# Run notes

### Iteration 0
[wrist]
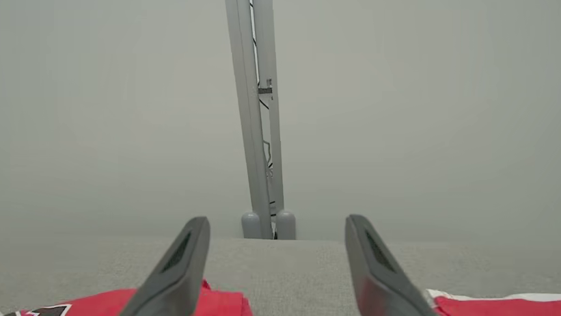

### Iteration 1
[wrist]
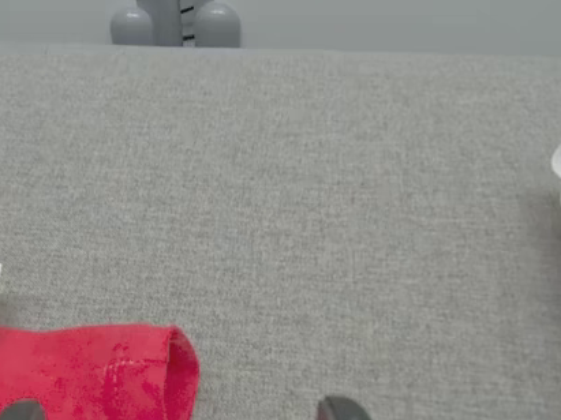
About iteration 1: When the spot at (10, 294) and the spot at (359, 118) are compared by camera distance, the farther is the spot at (359, 118).
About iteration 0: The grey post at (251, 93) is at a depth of sixty-one centimetres.

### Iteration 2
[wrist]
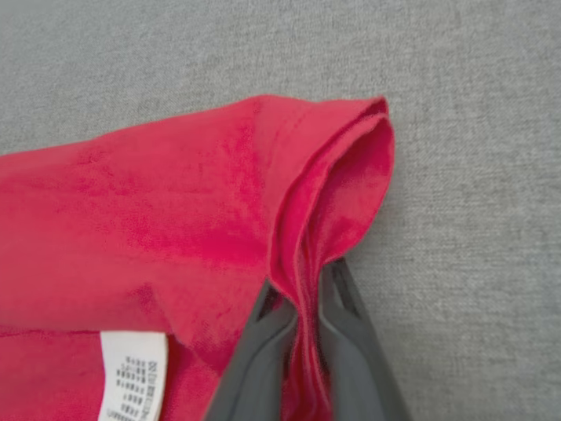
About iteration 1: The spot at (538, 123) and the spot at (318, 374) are sixteen centimetres apart.
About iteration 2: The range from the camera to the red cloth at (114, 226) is fourteen centimetres.
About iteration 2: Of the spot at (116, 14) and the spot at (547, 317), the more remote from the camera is the spot at (116, 14).
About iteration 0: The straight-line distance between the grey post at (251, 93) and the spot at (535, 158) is fifty-one centimetres.
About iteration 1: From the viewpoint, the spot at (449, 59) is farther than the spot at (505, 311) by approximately thirteen centimetres.
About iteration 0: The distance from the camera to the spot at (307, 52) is fifty-eight centimetres.
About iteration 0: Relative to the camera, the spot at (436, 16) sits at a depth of fifty-three centimetres.
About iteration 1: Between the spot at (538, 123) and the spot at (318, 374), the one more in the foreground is the spot at (318, 374).
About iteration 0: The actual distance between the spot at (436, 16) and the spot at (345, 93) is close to seventeen centimetres.
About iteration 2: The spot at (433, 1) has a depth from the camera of fifteen centimetres.
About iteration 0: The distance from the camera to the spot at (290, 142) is sixty-four centimetres.
